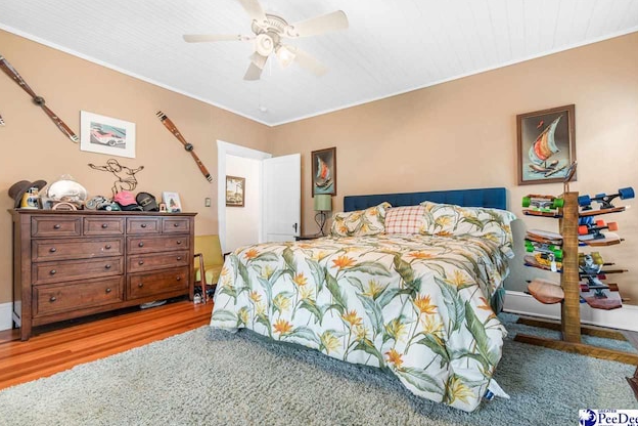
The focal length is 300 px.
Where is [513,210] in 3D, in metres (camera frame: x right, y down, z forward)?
(2.04, -0.03, 3.19)

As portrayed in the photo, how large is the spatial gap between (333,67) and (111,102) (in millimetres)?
2450

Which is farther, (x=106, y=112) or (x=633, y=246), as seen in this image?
(x=106, y=112)

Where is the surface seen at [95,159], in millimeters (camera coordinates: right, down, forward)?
(-2350, -565, 3146)

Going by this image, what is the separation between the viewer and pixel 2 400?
1.54m

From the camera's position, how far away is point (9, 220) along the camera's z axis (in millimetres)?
2637

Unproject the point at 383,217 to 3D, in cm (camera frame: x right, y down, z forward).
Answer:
(72, 5, 338)

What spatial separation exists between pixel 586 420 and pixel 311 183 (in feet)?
12.9

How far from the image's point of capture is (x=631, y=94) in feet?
8.79

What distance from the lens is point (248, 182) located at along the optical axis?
20.5 feet

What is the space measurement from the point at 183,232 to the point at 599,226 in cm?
381

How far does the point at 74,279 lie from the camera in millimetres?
2625

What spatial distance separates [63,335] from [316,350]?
2.11 meters

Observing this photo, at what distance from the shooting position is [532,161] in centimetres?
308

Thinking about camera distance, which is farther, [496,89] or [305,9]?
[496,89]

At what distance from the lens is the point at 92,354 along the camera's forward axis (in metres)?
2.09

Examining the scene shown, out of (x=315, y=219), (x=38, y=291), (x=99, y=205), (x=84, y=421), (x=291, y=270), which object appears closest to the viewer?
(x=84, y=421)

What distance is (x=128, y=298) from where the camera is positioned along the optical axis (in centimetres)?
295

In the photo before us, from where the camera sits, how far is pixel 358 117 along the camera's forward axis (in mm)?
4312

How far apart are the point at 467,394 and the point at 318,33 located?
7.60 ft

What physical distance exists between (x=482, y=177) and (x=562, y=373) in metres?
2.08

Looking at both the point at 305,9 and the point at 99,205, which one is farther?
the point at 99,205

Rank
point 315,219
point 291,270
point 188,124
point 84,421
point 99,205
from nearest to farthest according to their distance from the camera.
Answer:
point 84,421
point 291,270
point 99,205
point 188,124
point 315,219
